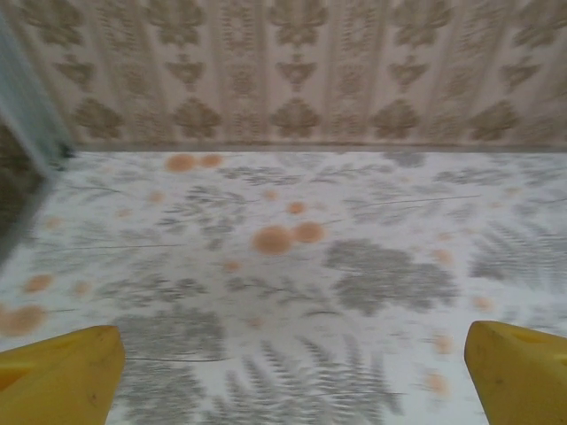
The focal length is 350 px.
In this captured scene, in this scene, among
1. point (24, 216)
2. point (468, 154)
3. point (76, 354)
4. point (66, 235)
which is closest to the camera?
point (76, 354)

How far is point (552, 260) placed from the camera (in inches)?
14.05

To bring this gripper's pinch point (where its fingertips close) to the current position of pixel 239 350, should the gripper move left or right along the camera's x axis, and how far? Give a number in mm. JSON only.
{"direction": "left", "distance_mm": 42}

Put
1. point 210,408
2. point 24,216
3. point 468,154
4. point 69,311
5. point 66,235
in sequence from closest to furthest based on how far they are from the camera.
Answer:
1. point 210,408
2. point 69,311
3. point 66,235
4. point 24,216
5. point 468,154

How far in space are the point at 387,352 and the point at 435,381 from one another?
4.2 cm

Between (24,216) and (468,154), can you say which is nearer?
(24,216)

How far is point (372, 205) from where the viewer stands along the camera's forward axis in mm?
410

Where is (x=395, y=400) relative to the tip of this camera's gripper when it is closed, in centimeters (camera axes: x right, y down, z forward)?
(8.4, 11.3, 17.4)

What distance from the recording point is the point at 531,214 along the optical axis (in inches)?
15.77

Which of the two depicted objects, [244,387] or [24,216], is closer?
[244,387]

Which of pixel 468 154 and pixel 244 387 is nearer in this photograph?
pixel 244 387

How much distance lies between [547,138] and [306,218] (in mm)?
402

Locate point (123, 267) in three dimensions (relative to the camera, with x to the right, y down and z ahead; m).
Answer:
(-0.167, 0.056, 0.351)

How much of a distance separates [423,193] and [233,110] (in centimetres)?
27.9

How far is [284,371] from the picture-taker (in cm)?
28.3

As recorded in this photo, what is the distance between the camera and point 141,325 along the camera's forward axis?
310 millimetres

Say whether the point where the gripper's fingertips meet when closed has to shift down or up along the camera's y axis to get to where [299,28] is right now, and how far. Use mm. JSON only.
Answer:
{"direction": "up", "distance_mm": 252}

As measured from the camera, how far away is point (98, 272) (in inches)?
13.70

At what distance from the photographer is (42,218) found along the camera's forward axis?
397mm

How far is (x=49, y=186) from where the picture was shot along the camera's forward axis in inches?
17.89

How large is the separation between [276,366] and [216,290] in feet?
0.30

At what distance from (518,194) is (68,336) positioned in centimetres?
48.5

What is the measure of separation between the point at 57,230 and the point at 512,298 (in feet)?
1.58

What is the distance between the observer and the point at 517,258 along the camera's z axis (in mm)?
359

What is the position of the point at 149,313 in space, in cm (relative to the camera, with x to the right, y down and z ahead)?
(-12.7, 9.3, 31.7)

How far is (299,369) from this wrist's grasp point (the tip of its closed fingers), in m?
0.21

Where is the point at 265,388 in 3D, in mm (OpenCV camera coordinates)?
(-17, 140, 274)
